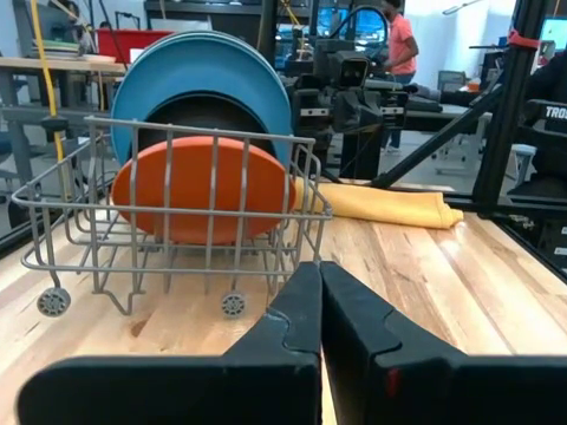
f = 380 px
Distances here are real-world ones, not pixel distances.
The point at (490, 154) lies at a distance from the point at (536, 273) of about 27.9cm.
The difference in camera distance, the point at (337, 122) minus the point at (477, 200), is -17.3cm.
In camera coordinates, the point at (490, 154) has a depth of 70.5cm.
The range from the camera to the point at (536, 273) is 50.6cm.
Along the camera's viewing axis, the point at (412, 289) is 45.0cm out.
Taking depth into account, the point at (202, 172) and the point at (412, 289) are 27.9cm apart.
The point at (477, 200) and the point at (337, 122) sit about 36.0cm from each other.
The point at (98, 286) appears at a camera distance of 38.0cm.
